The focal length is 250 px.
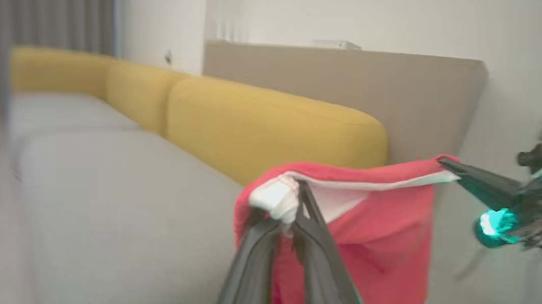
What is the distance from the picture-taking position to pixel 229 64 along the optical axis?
1.406 m

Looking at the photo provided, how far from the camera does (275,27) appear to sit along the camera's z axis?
1.342 meters

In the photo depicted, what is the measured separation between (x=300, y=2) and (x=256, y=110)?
2.224 ft

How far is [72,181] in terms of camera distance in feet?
2.666

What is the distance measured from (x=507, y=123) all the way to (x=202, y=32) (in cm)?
157.0

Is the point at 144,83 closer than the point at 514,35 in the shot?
No

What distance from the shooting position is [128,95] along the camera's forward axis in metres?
1.632

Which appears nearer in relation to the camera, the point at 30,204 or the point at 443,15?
the point at 30,204

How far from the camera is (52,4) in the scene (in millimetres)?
2624

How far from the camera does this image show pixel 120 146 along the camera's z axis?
1169 millimetres

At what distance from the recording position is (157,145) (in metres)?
1.309

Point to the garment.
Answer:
[383,231]

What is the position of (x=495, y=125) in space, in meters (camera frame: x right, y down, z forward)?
(0.698, -0.086, 0.721)

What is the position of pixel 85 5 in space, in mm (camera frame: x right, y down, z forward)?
(-2021, -1610, 2833)

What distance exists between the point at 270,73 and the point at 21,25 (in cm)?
288.2

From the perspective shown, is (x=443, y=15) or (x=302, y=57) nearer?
(x=443, y=15)

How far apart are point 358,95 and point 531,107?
1.681ft

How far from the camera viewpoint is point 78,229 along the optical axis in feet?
1.941
